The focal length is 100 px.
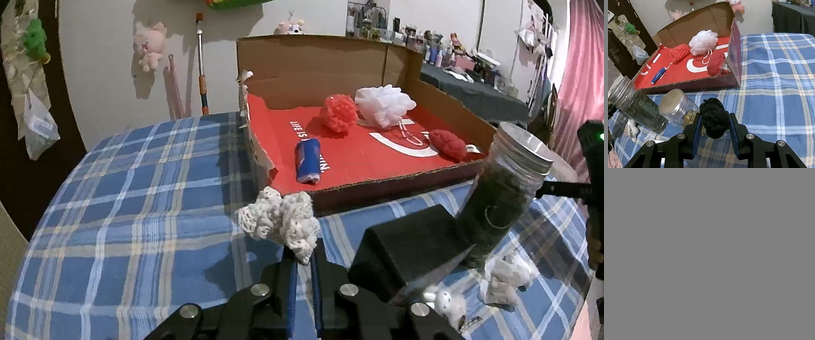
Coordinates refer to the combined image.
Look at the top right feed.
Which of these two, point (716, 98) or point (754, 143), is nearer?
point (754, 143)

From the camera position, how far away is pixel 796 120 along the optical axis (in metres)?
0.107

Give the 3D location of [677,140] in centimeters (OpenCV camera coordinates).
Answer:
(-2.7, 4.3, 7.0)

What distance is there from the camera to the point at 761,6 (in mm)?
833

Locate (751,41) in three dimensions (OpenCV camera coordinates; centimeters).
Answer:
(12.6, -13.8, 29.8)

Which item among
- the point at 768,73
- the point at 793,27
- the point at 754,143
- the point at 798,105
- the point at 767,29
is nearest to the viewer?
the point at 754,143

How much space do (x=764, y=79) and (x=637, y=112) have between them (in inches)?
9.50

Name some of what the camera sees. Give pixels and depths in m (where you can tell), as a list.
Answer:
- black mesh scrubber (714, 117)
- jar (676, 108): 0.110 m

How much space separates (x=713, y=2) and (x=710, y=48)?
104.9 centimetres

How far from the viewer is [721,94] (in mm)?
197

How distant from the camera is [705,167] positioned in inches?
4.55

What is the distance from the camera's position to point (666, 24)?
1279 mm

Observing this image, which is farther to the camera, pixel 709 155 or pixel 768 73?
pixel 768 73

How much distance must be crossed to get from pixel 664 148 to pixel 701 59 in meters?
0.282

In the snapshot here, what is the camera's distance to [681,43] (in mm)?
441

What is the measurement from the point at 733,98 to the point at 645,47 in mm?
1770

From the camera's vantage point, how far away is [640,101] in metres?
0.150

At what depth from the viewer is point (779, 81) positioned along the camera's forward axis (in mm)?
163
